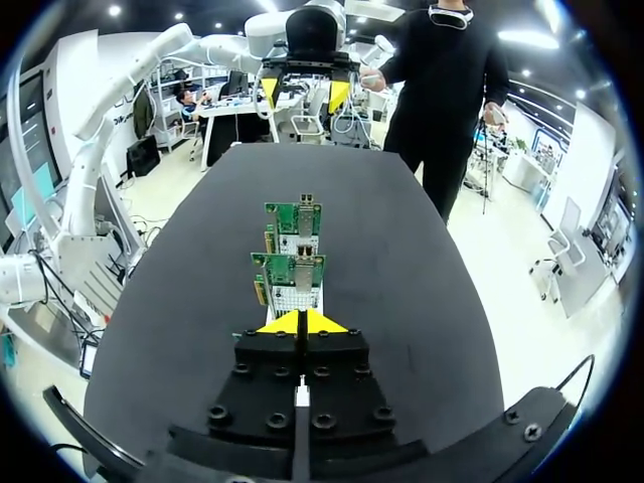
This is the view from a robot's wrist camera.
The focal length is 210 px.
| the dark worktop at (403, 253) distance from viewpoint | 0.379 metres |
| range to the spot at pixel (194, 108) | 2.201 metres |
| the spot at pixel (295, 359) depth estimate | 0.070 metres |
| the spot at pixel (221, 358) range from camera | 0.233 metres |
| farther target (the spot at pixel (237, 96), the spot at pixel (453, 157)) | the spot at pixel (237, 96) |
